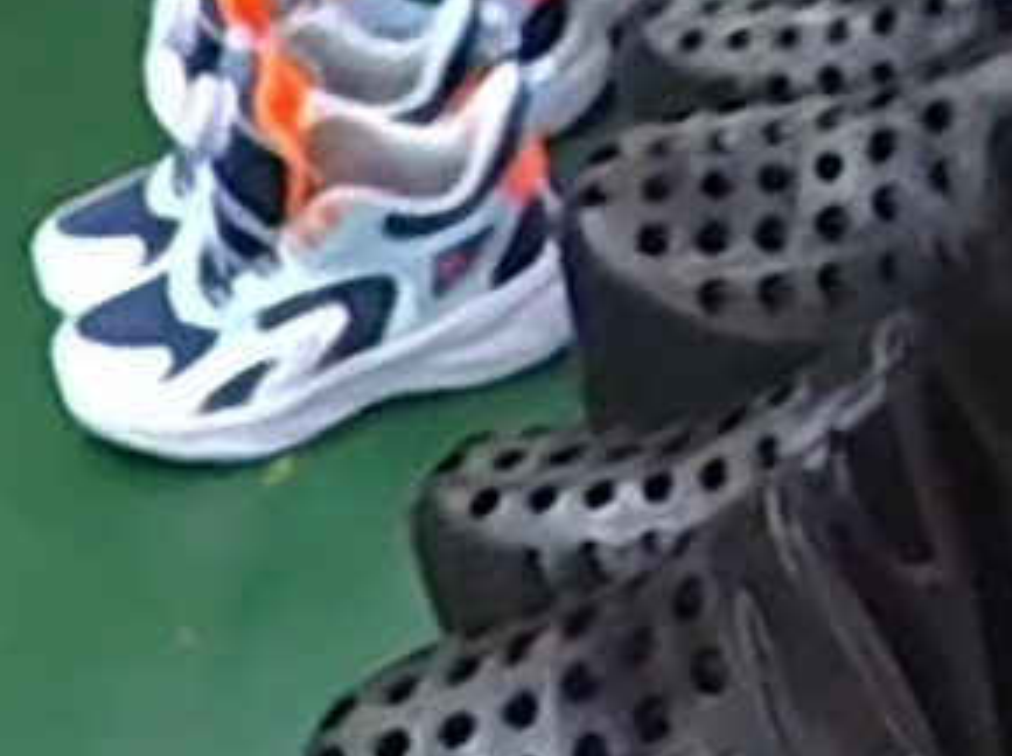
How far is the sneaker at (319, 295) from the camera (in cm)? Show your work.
Edges: (51, 368), (557, 197)
Real size across the line of sight ≈ 21.4 cm
Size in the image = sqrt((557 - 51)^2 + (368 - 197)^2) = 534 px
Focal length ≈ 2440 px
Distance from the camera = focal length * real size / size in the image = 2440 * 21.4 / 534 = 97.8 cm
